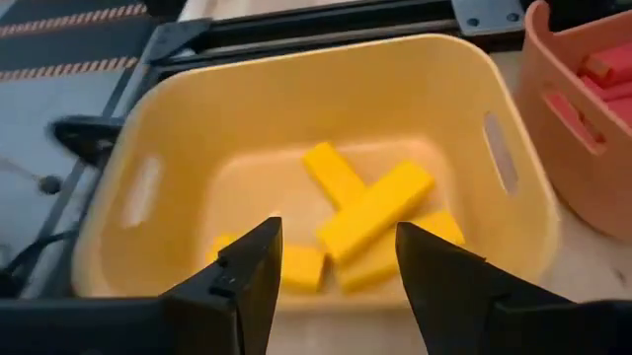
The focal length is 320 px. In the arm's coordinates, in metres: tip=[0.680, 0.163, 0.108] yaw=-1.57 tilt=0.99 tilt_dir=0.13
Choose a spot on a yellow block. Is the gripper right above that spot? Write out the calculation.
Yellow block: pixel (352, 230)
Spot straight below the gripper: (369, 308)
Error right in the image ≈ -0.005 m
Error up in the image ≈ 0.039 m
Image right, in the arm's axes = (cos(yaw), sin(yaw)) = (cos(-1.57), sin(-1.57)) = (0.001, -1.000)
Image up, in the arm's axes = (-sin(yaw), cos(yaw)) = (1.000, 0.001)
Move = error right × image right + error up × image up = -0.005 × (0.001, -1.000) + 0.039 × (1.000, 0.001) = (0.039, 0.005) m
New position = tip + move = (0.680, 0.163) + (0.039, 0.005) = (0.719, 0.168) m
Length of the move = √(0.039² + 0.005²) = 0.039 m
Lined up (within 0.02 m)? 0.039 ≥ 0.02, so no
